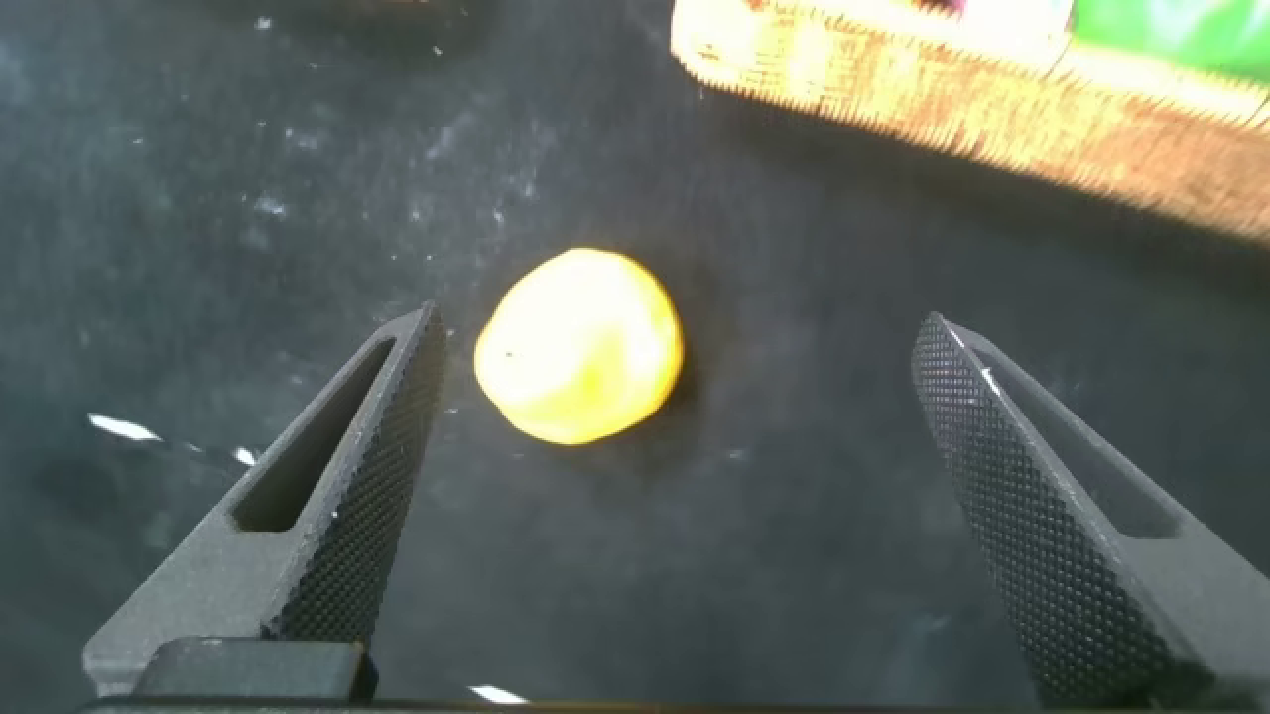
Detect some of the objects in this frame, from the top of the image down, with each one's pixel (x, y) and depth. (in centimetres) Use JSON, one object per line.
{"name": "brown wicker basket", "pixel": [1191, 147], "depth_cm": 20.4}
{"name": "yellow round fruit", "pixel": [586, 346], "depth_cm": 20.0}

